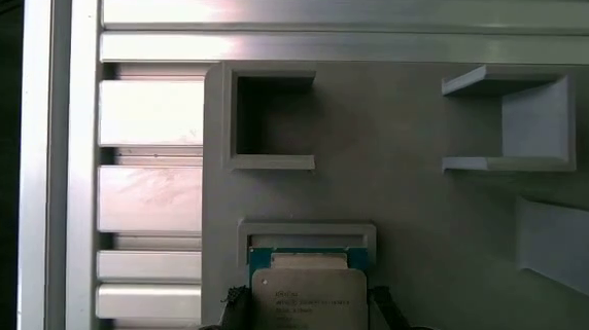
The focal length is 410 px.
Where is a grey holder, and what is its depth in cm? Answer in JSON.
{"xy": [538, 120], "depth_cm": 15.8}
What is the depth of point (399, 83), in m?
0.185
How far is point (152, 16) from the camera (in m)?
0.193
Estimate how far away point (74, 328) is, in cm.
18.8
